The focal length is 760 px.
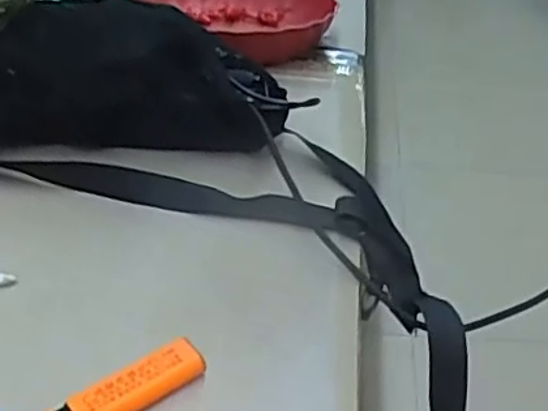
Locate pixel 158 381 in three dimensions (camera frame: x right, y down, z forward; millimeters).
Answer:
(-59, 90, 419)

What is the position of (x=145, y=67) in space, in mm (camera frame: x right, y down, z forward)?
(-96, -105, 585)

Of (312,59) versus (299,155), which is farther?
(312,59)

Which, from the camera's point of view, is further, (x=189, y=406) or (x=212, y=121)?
(x=212, y=121)

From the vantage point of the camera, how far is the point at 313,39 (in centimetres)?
76.1

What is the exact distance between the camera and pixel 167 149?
621mm

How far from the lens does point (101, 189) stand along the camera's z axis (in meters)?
0.574

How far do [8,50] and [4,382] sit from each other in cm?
25.8

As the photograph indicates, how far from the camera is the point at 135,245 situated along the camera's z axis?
0.538 m

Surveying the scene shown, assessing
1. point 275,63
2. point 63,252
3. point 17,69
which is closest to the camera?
point 63,252

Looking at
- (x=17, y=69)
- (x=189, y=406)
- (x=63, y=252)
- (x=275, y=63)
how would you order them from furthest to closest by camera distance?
(x=275, y=63) > (x=17, y=69) > (x=63, y=252) > (x=189, y=406)

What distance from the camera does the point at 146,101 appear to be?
0.598m

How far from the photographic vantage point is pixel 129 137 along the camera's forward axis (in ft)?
2.035

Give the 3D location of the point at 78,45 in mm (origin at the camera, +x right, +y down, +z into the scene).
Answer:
(-143, -119, 575)

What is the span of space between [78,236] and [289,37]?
0.997 feet

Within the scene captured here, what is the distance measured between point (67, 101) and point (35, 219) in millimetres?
103

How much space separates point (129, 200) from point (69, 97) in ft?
0.331

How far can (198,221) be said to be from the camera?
0.552 m

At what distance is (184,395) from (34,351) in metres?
0.099

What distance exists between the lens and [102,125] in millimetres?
617

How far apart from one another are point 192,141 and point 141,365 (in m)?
0.231

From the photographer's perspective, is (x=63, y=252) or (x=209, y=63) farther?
(x=209, y=63)

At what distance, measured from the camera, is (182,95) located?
591 mm
